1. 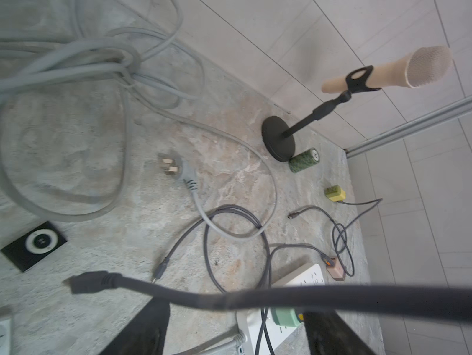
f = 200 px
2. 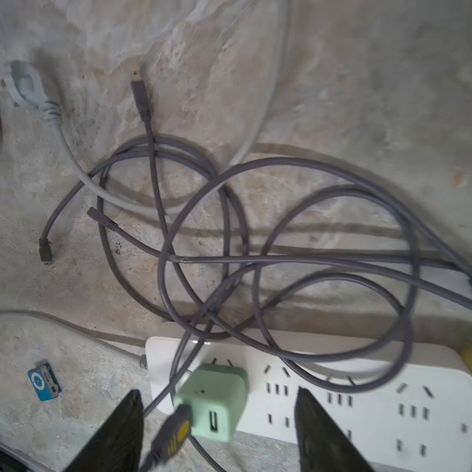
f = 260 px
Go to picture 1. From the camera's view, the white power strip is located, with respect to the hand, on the right.
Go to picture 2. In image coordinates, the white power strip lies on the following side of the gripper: right.
